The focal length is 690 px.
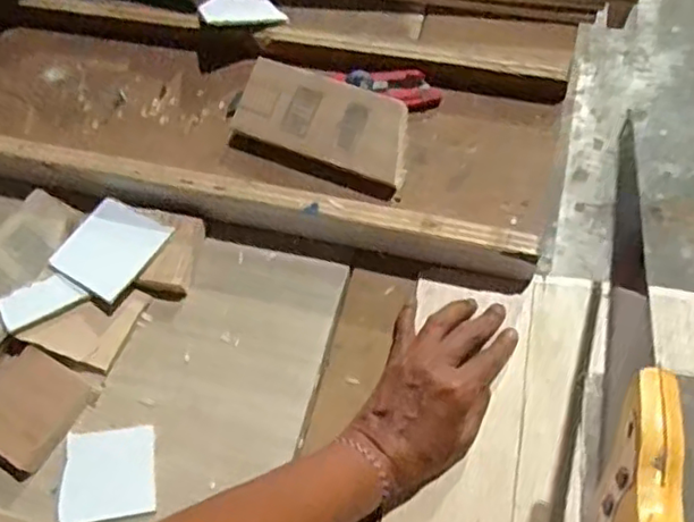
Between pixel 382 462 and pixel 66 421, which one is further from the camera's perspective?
pixel 66 421

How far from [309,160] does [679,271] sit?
3.453ft

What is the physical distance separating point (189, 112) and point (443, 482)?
34.4 centimetres

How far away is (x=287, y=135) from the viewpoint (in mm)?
519

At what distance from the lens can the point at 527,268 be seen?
1.578 ft

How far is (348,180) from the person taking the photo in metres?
0.51

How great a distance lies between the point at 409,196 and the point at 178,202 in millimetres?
174

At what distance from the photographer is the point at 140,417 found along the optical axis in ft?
1.56

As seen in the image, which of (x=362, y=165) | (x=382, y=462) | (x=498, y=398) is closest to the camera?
(x=382, y=462)

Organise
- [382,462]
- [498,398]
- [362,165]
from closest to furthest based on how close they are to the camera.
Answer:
1. [382,462]
2. [498,398]
3. [362,165]

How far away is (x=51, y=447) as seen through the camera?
0.47 m

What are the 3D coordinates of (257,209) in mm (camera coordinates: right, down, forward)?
(-65, -37, 498)

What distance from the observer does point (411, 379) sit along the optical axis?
427 millimetres

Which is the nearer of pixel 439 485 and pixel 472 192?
pixel 439 485

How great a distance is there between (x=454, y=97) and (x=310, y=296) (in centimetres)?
19.2

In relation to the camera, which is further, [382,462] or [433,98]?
[433,98]

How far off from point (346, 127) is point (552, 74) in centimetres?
15.9

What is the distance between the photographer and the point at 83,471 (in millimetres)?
461

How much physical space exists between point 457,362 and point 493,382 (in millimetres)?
38

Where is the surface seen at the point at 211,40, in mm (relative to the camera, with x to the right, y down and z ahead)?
(-111, -180, 559)

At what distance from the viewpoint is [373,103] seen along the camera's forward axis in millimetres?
504

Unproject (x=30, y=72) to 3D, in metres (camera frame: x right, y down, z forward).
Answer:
(-0.268, -0.160, 0.581)

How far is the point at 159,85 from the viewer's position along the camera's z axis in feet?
1.86
